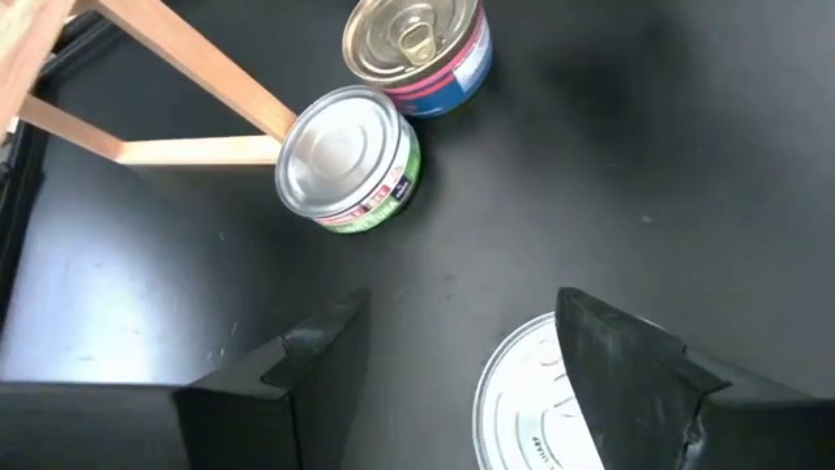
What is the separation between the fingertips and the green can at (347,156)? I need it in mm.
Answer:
My estimate: 154mm.
